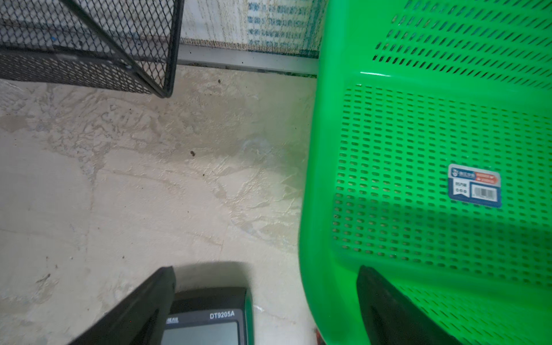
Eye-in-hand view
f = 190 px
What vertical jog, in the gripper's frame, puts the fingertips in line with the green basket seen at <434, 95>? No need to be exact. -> It's 0.06 m up.
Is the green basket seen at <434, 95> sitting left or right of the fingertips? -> Right for the green basket seen at <434, 95>.
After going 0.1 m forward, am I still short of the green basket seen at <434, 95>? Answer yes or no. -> Yes
